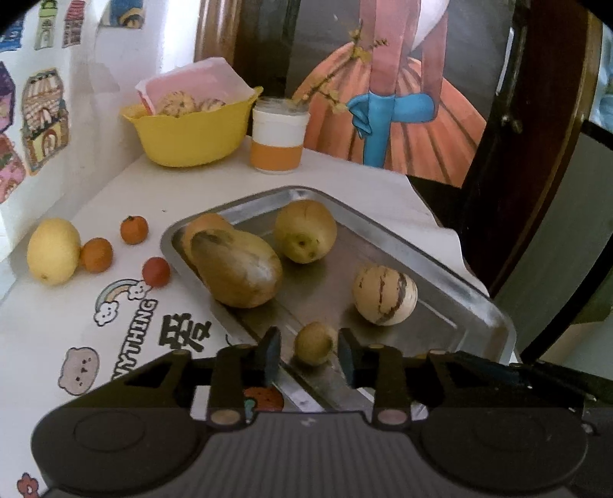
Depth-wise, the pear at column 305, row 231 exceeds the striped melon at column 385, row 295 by 0.039 m.
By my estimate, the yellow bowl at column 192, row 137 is 0.322 m from the camera.
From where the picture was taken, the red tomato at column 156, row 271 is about 0.198 m away.
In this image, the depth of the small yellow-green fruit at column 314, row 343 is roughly 0.164 m.
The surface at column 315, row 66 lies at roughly 0.580 m from the camera.
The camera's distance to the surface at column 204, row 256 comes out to 0.163 m.
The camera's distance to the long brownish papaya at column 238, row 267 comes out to 0.168 m.
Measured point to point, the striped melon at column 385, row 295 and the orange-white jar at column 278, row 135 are 0.281 m apart.
